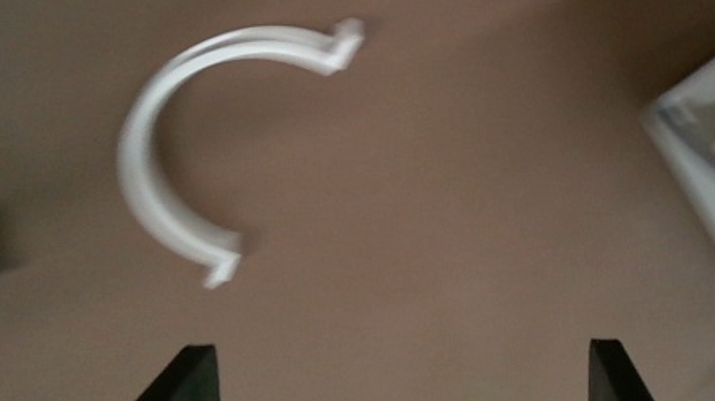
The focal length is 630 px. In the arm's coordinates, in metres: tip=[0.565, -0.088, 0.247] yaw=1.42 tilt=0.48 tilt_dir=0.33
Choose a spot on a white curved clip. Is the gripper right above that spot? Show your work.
White curved clip: pixel (177, 227)
Where the gripper would land: (328, 23)
Offset right in the picture ≈ -0.110 m
Offset up in the picture ≈ -0.117 m
Picture right, in the arm's axes = (cos(yaw), sin(yaw)) = (cos(1.42), sin(1.42)) = (0.150, 0.989)
Picture up, in the arm's axes = (-sin(yaw), cos(yaw)) = (-0.989, 0.150)
Move = offset right * picture right + offset up * picture up = -0.110 * (0.150, 0.989) + (-0.117) * (-0.989, 0.150) = (0.099, -0.126) m
Goal = tip + move = (0.565, -0.088) + (0.099, -0.126) = (0.664, -0.214) m
Distance to move = sqrt(0.099^2 + (-0.126)^2) = 0.160 m
Lined up (within 0.02 m)? 0.160 >= 0.02, so no
